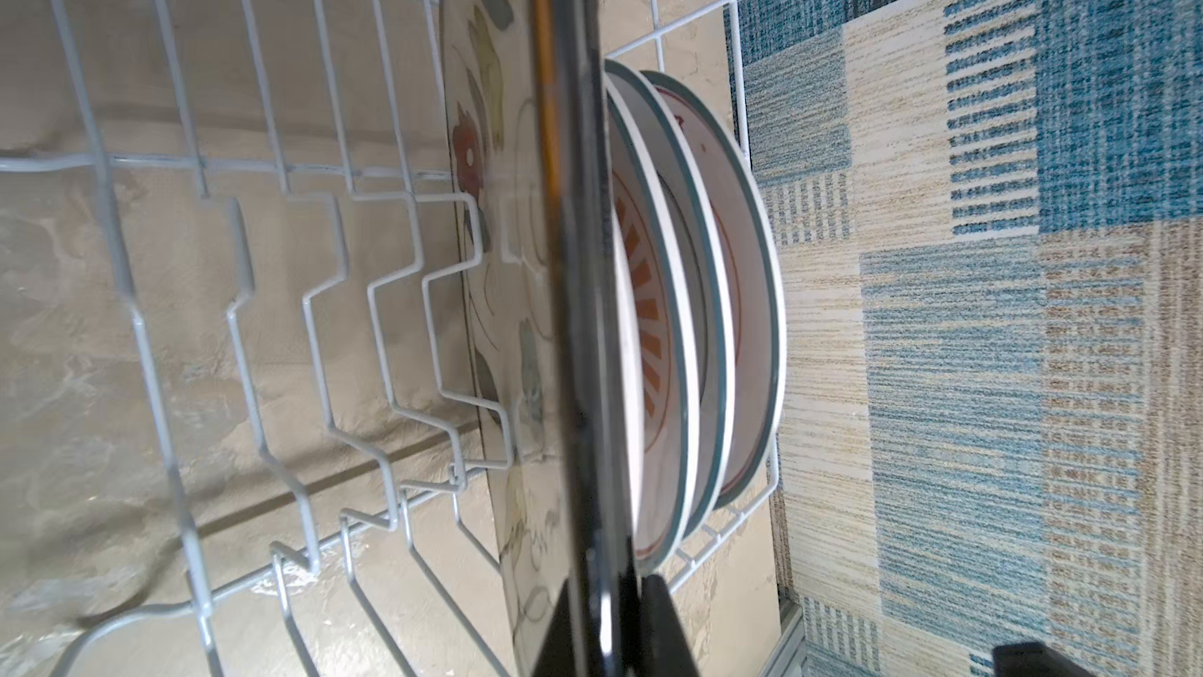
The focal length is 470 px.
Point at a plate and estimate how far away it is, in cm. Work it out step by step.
Position in the image: (769, 297)
Opposite edges: (700, 100), (761, 464)
Size in pixels = √((761 - 700)² + (464 - 100)²) = 369 px
Real size ≈ 13.0 cm
Distance = focal length · real size / size in pixels = 470 · 13.0 / 369 = 16.6 cm
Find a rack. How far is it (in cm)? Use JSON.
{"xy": [404, 493], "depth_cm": 24.5}
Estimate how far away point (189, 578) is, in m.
0.19
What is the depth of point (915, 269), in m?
0.48
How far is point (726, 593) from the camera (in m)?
0.49
